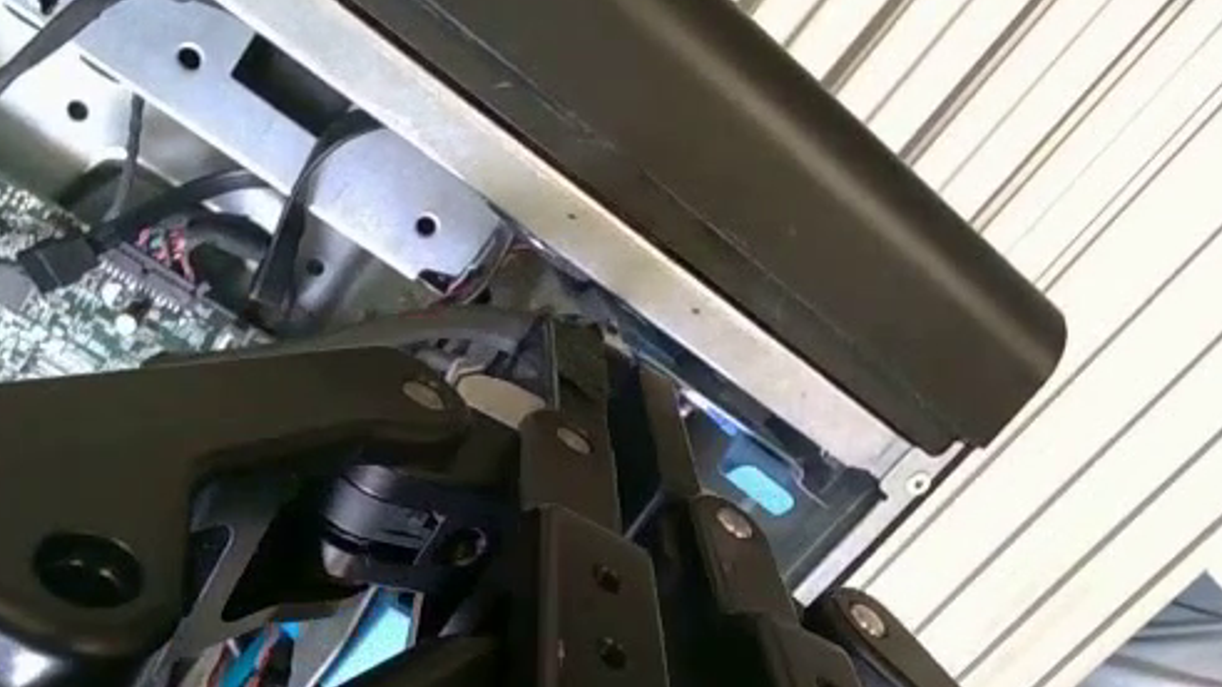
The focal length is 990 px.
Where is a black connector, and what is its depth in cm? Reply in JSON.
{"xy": [55, 262], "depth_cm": 27.6}
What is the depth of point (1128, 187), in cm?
35.6
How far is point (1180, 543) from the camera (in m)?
0.437
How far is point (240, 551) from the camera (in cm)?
9.6
